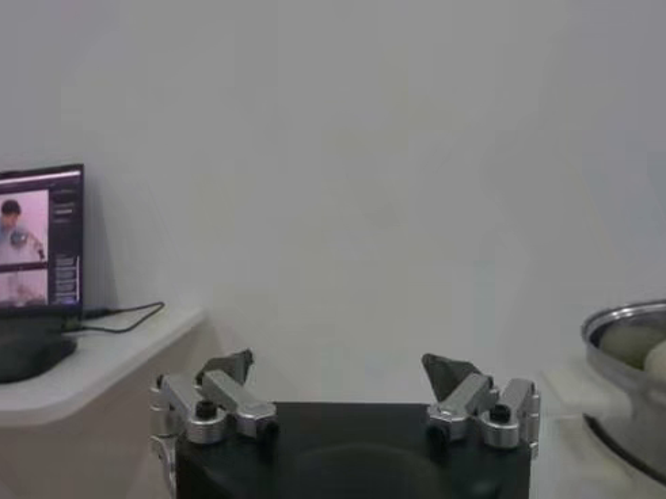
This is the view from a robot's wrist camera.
Question: Tell me the distance from the viewpoint to the spot at pixel (x=6, y=172). Round it.
Answer: 29 inches

Question: Range to the steamer at (x=661, y=429)? Round it.
Answer: 12 inches

Question: Quick one: the spot at pixel (x=243, y=224) or the spot at pixel (x=12, y=403), which is farther out from the camera?
Answer: the spot at pixel (x=243, y=224)

Question: Between the spot at pixel (x=594, y=326) and the spot at pixel (x=4, y=29), which is at greater depth?
Answer: the spot at pixel (x=4, y=29)

Question: Estimate the camera's range to the spot at pixel (x=37, y=438). Round it.
Answer: 32 inches

Question: Judging from the image, how far is the steamer at (x=661, y=429) from the spot at pixel (x=243, y=224)? Round it.
Answer: 23 inches

Question: What distance separates the spot at pixel (x=77, y=52) from the camera? Round it.
Answer: 28 inches

